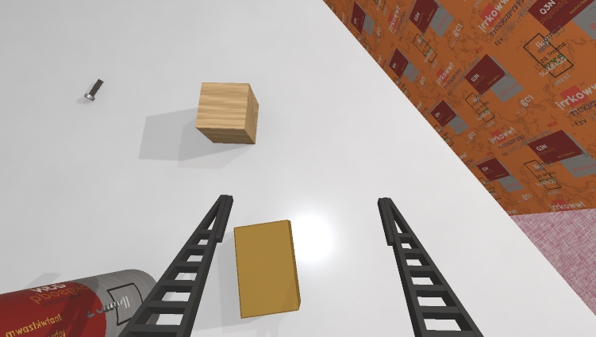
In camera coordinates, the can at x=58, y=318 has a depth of 0.134 m.
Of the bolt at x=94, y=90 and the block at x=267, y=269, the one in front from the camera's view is the block.
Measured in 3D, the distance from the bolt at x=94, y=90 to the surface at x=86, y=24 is 0.080 m.
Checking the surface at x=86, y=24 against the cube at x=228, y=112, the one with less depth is the cube at x=228, y=112.
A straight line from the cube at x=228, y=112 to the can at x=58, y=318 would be 0.149 m long.
